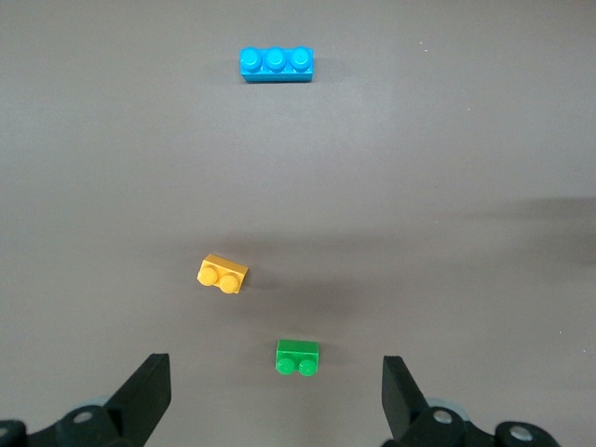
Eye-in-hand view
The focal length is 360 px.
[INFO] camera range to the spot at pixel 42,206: 20.8 inches
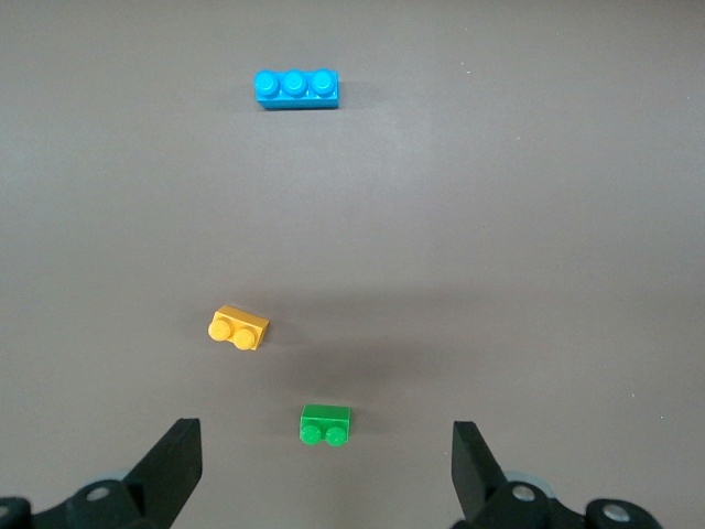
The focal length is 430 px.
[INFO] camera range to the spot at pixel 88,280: 21.8 inches
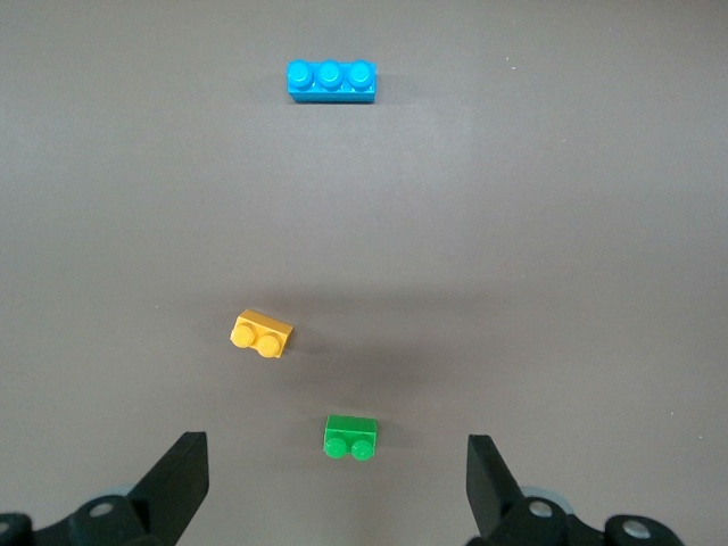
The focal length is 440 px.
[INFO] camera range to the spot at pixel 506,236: 21.0 inches
